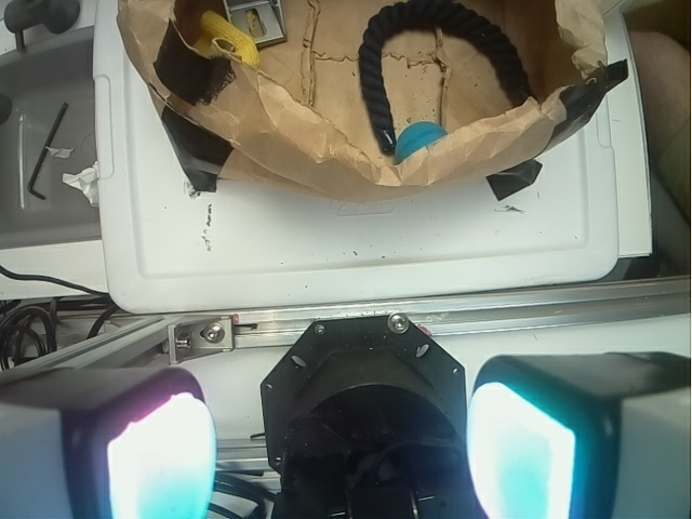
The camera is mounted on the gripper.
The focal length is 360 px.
Find the depth of the spot at x=331, y=236. Give it in centimetres.
Answer:
Looks like 27.7 centimetres.
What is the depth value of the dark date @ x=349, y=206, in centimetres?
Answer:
I don't see any dark date in this image.
How far does the spot at x=325, y=32 lie from the point of view of this shot, in centimetres?
Answer:
I'd say 28.5 centimetres.
How far does the camera sit from the aluminium rail @ x=453, y=314, in centimetres?
Answer:
About 27.0 centimetres from the camera.
